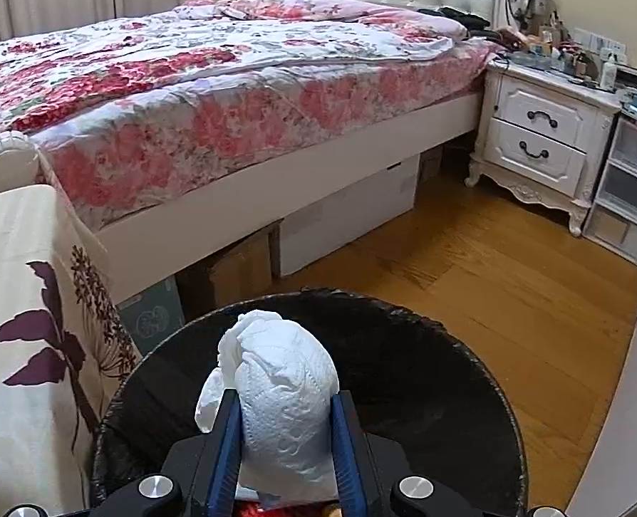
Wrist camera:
Query: Next, the distance between the surface at (17, 471) and the surface at (600, 456). I need it in m.
Result: 0.995 m
Query: If I'm looking through this camera, how far away is the surface at (600, 456)? I need it in m.
Result: 0.728 m
Query: Work out how much farther the surface at (40, 0) lies from the camera than the surface at (585, 160) does. I need it in m.
Result: 0.673 m
Query: How far away from the viewer does the surface at (634, 181) sit? I need it in m.
Result: 1.362 m
